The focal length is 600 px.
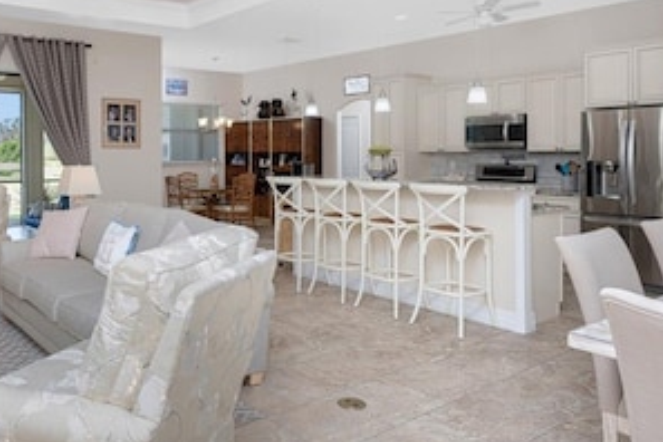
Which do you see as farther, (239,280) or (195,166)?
(195,166)

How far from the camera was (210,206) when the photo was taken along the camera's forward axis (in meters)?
9.54

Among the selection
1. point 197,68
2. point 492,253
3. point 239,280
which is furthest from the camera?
point 197,68

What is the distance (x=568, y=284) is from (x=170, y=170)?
7.04 meters

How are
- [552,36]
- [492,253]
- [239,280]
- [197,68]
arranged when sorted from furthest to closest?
1. [197,68]
2. [552,36]
3. [492,253]
4. [239,280]

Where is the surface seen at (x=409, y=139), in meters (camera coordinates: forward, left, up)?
(8.32, -0.97, 1.14)

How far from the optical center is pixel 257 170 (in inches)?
424

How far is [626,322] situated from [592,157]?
17.3ft

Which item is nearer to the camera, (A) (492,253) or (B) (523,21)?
(A) (492,253)

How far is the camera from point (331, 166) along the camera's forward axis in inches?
392

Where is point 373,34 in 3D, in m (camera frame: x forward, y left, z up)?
(7.95, -0.51, 2.51)

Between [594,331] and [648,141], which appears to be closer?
[594,331]

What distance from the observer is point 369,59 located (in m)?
9.10

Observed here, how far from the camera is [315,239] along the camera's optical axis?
18.9ft

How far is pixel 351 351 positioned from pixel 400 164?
4.55 m

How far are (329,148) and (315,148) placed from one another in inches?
9.9

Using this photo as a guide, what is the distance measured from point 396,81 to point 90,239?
16.9 ft

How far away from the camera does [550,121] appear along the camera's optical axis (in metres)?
7.07

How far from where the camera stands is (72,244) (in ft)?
14.2

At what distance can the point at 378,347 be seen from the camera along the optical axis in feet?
13.9

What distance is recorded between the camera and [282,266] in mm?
6700

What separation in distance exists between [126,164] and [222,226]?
15.3 ft

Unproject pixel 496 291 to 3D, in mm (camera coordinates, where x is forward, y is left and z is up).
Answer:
(4845, -1153, -479)
